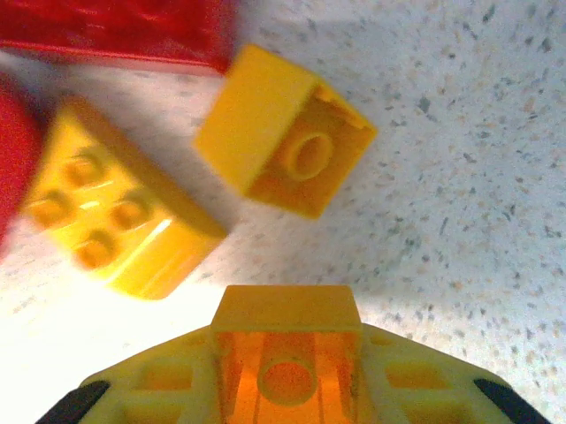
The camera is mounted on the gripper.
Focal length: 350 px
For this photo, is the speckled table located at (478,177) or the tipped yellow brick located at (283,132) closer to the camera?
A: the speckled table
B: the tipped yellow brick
B
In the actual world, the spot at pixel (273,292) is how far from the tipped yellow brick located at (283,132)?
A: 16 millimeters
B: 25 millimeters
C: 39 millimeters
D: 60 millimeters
C
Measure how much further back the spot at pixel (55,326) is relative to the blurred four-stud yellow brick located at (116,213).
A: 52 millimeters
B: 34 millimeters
B
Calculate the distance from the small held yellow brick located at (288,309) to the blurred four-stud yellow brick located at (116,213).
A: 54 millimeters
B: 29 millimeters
A
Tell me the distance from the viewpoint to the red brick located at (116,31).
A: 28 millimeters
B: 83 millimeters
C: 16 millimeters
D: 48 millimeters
B
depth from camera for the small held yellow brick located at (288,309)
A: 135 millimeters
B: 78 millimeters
B
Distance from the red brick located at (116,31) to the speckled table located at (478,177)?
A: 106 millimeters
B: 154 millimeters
A
